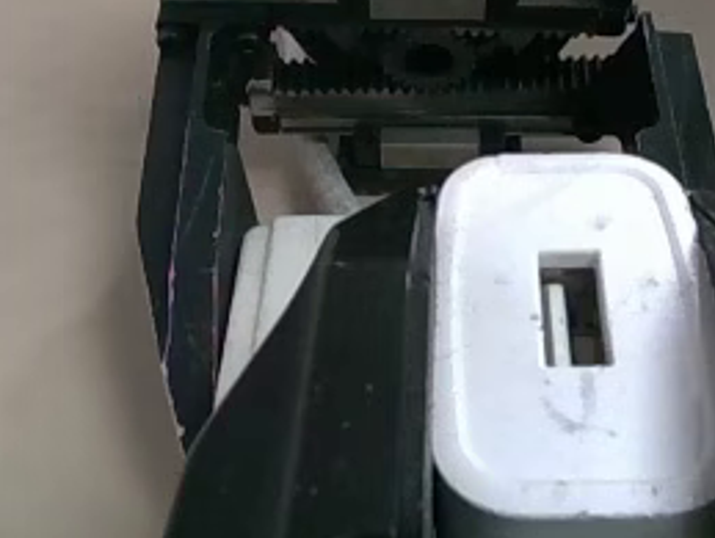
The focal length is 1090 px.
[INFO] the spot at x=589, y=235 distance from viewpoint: 9.0 cm
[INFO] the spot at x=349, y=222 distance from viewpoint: 9.2 cm
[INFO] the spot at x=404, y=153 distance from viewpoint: 18.4 cm
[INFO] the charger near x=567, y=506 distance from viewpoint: 7.4 cm
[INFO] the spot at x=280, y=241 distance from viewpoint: 14.9 cm
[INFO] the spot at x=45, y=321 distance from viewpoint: 18.5 cm
